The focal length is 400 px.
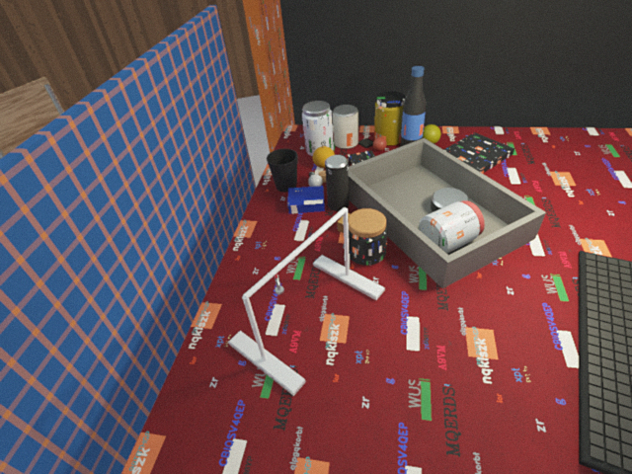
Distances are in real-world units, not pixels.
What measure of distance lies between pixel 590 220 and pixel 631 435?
499 millimetres

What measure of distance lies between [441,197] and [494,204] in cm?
11.8

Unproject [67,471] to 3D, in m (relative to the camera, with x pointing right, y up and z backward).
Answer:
(-0.432, -0.408, -0.698)

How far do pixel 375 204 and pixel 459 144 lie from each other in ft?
1.346

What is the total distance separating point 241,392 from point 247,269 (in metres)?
0.282

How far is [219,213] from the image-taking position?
1.257 m

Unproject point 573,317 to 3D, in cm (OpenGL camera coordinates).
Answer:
(46.4, -14.5, -72.3)

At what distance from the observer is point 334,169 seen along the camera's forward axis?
0.908 meters

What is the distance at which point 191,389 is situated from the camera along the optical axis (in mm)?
678

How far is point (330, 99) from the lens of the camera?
56.62 inches

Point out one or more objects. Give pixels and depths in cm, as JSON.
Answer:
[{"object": "box", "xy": [305, 199], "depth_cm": 99.6}, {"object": "bottle", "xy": [414, 109], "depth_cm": 108.0}, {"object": "jar", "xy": [317, 125], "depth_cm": 111.6}]

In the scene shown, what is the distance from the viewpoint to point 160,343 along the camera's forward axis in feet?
3.167

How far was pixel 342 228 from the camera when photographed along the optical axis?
36.60 inches

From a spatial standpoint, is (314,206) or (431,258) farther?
(314,206)

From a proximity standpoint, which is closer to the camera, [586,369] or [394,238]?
[586,369]

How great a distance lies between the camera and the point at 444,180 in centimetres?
104.7

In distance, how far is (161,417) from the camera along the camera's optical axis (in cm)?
64.7

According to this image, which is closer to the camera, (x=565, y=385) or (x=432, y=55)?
(x=565, y=385)
